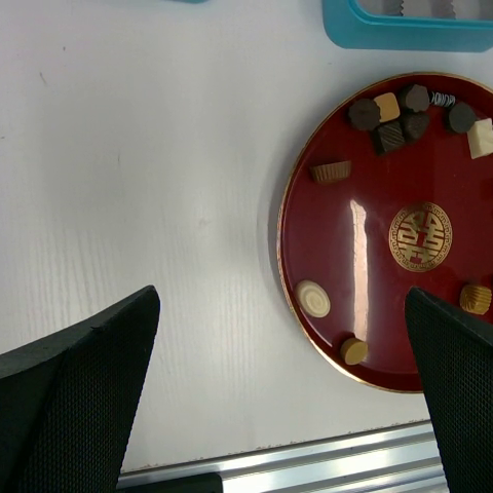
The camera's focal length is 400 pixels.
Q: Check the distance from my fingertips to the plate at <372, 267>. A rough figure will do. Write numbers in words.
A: Twenty-five centimetres
